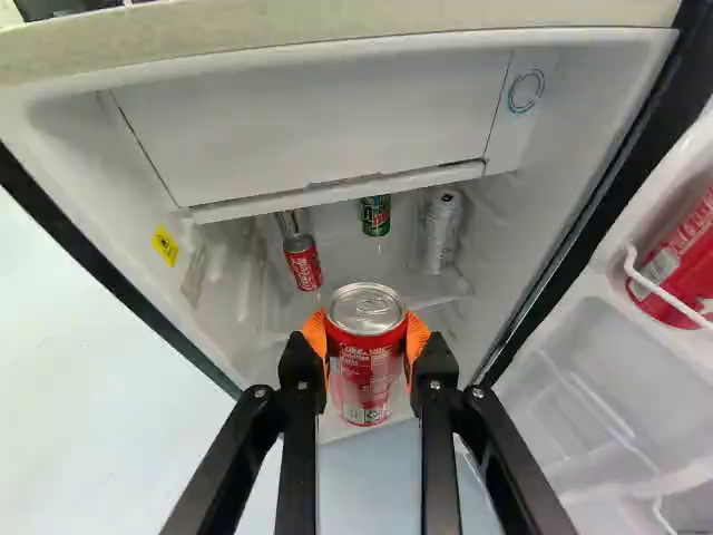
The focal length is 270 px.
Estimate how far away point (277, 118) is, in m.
0.221
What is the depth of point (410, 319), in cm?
17.9
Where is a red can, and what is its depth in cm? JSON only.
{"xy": [367, 357], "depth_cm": 16.3}
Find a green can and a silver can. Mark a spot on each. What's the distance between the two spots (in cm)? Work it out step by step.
Green can: at (375, 215), depth ~ 60.5 cm
Silver can: at (442, 234), depth ~ 46.7 cm
Offset in the image plane ~ 13.1 cm
Depth offset = 60.5 - 46.7 = 13.8 cm
Straight-line distance = sqrt(offset in the image plane**2 + depth offset**2) = sqrt(13.1**2 + 13.8**2) = 19.0 cm
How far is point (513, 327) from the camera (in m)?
0.419
